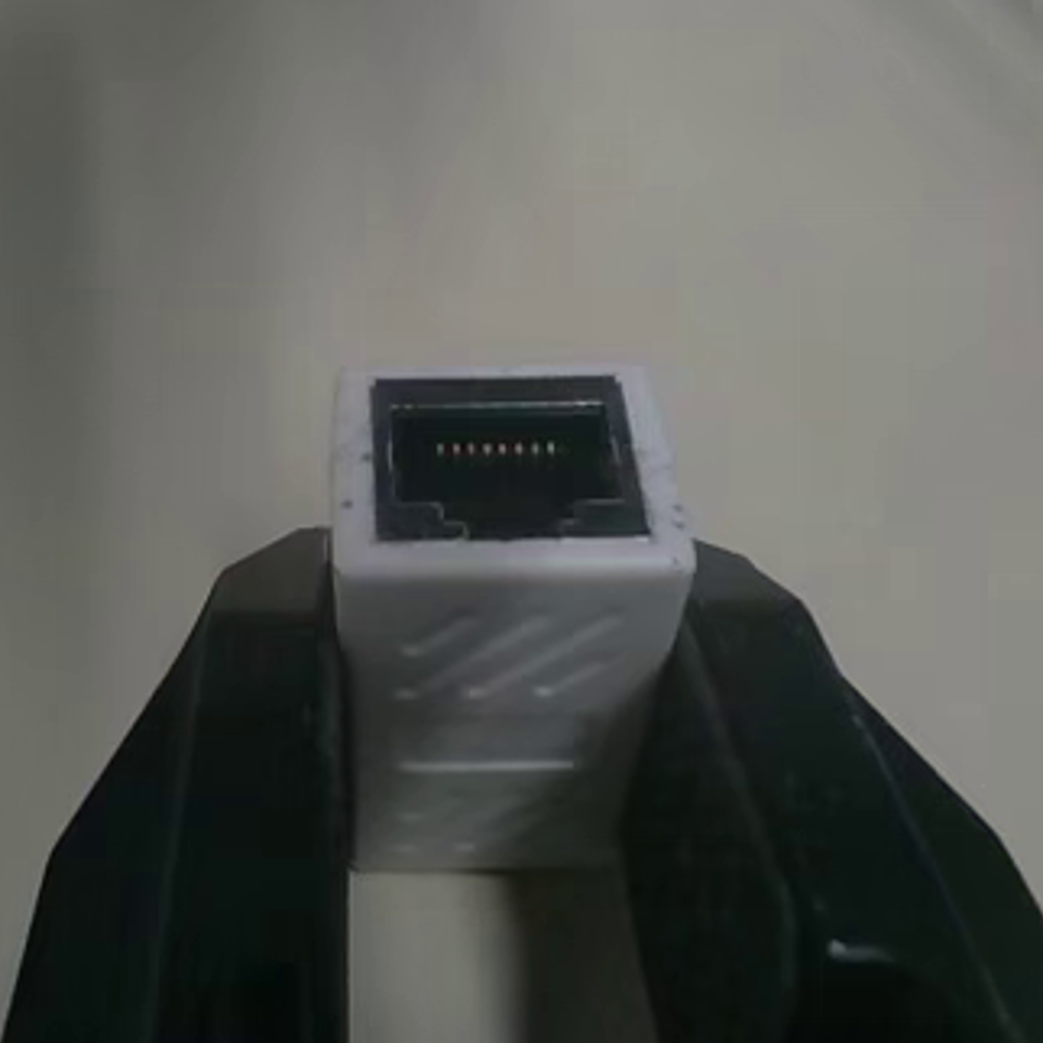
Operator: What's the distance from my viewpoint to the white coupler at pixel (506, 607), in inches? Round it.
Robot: About 3 in from the camera.
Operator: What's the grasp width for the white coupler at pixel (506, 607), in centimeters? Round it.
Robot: My estimate is 2 cm.
